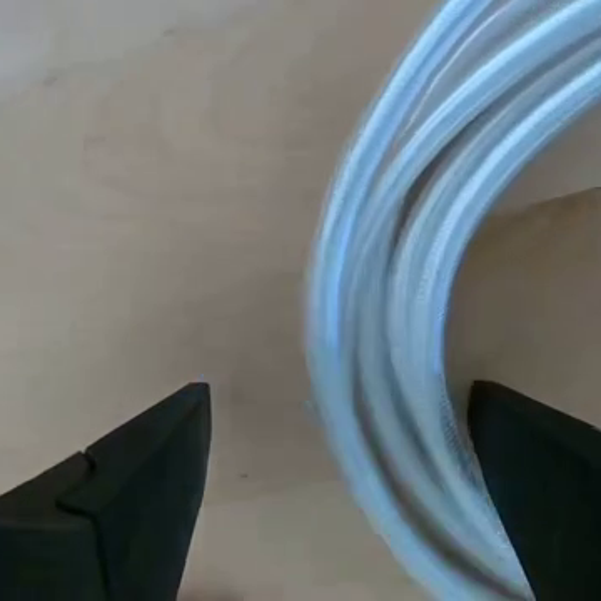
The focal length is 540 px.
**Relative to the claw's center line in the wrist camera, how far up or down is the white coil, in cm? Digits only. Positive means up.**
6.2

**How far to the side of the end effector does the white coil lie, in cm? Digits only. Positive means right.**
2.4

